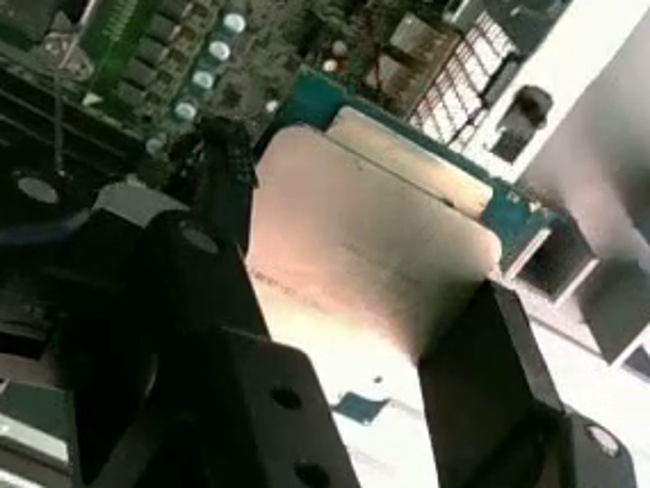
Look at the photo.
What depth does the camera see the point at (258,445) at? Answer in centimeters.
7.9 centimeters
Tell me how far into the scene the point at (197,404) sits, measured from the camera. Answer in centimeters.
8.7 centimeters
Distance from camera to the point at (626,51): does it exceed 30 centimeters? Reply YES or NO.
YES
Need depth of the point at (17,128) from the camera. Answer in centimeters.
37.7 centimeters
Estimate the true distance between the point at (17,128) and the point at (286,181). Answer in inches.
10.5 inches
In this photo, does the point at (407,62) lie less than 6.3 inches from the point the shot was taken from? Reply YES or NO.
NO
